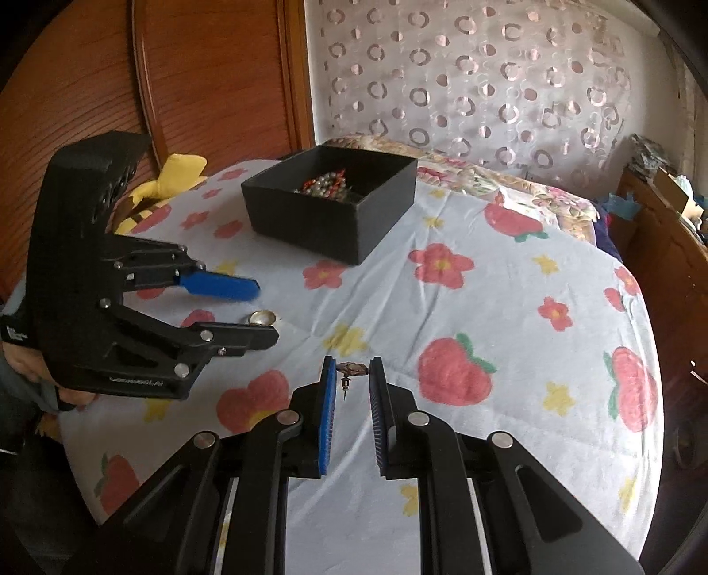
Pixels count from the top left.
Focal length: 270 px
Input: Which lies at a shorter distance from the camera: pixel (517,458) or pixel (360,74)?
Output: Pixel (517,458).
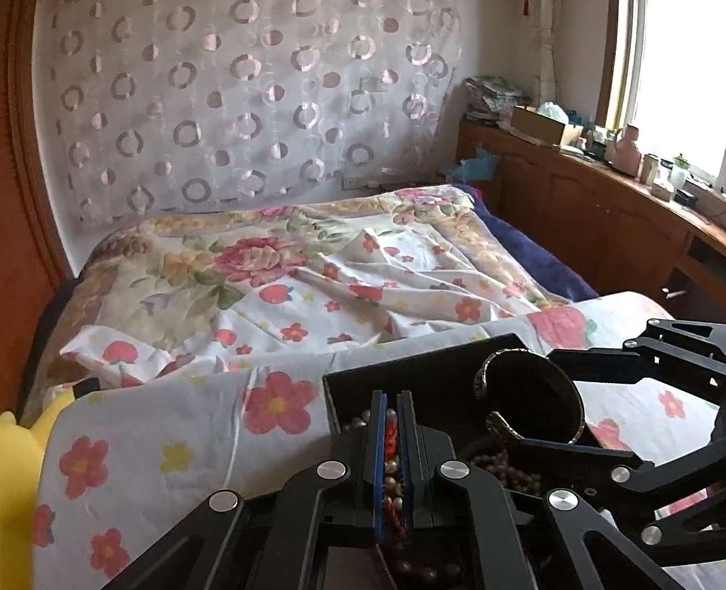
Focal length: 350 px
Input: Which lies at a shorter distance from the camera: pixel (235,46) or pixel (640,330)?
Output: Pixel (640,330).
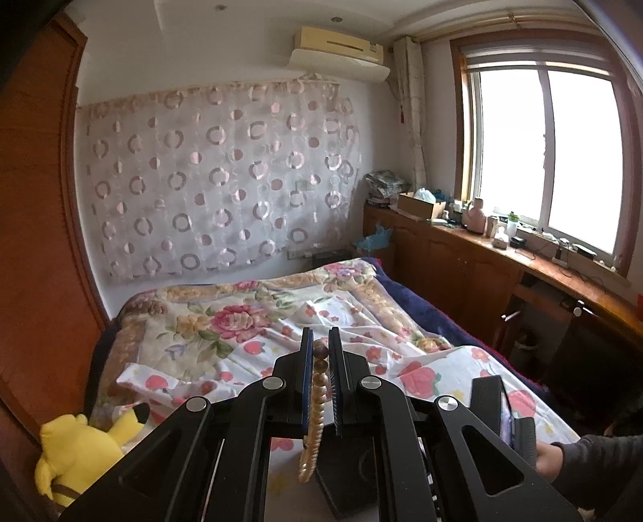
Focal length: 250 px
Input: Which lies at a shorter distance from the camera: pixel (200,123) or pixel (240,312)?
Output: Pixel (240,312).
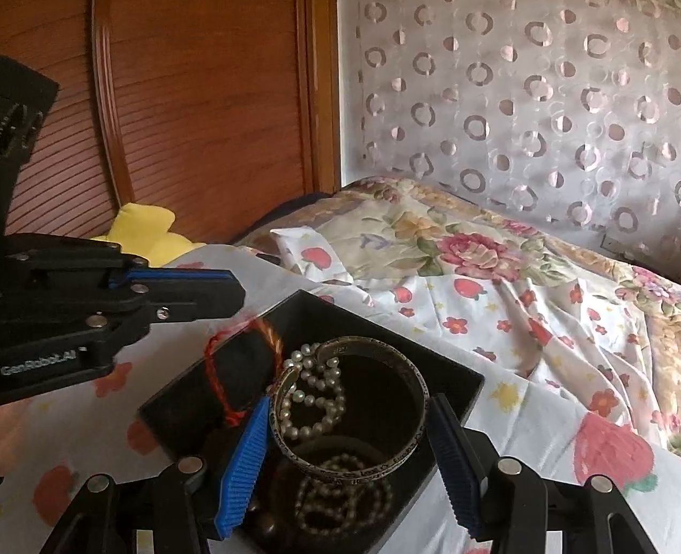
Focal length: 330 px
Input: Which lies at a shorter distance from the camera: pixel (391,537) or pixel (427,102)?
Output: Pixel (391,537).
